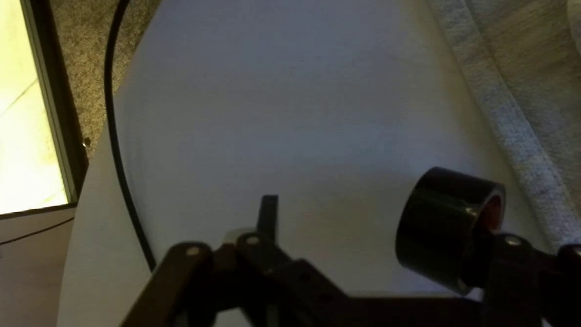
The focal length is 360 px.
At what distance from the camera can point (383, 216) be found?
0.644 feet

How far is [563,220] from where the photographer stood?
0.501 feet

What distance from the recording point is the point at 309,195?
0.22 meters

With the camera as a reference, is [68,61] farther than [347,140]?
Yes

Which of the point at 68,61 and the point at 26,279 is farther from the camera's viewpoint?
the point at 68,61

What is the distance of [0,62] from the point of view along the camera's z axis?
2.04m

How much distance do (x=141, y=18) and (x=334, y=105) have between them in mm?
1468

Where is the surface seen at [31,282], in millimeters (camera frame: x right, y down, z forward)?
(-985, 453, 1378)

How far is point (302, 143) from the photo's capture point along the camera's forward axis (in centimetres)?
22.1

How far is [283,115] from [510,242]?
144 millimetres

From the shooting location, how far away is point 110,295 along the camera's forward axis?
35.1cm

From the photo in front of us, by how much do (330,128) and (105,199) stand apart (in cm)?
24.5

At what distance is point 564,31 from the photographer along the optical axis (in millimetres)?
148

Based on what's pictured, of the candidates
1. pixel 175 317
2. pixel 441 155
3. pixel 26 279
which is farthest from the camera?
pixel 26 279

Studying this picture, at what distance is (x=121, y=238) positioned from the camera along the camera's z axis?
1.096 feet

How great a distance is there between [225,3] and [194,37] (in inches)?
1.40

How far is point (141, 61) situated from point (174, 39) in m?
0.04

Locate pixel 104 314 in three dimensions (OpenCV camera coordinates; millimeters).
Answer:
(-185, 150, 360)

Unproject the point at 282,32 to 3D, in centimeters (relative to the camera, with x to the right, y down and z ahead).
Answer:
(-0.5, -8.1, 22.2)

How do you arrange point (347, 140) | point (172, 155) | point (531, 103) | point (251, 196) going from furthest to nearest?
point (172, 155)
point (251, 196)
point (347, 140)
point (531, 103)

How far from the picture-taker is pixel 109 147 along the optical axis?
332 millimetres

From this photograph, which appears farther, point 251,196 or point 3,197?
point 3,197

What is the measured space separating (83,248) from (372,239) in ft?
1.03
